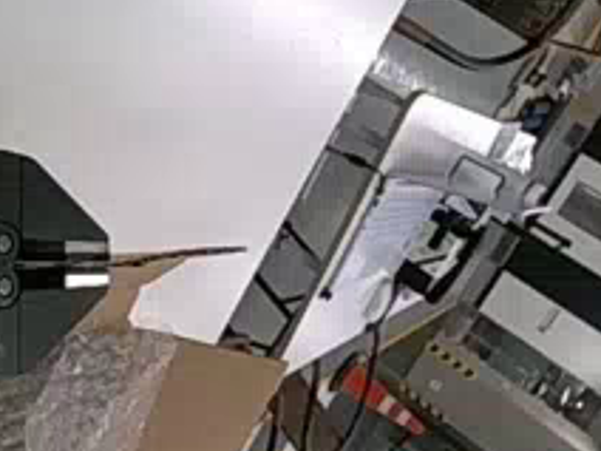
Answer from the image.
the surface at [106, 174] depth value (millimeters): 358
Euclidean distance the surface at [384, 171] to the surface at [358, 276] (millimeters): 258
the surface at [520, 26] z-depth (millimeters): 1244
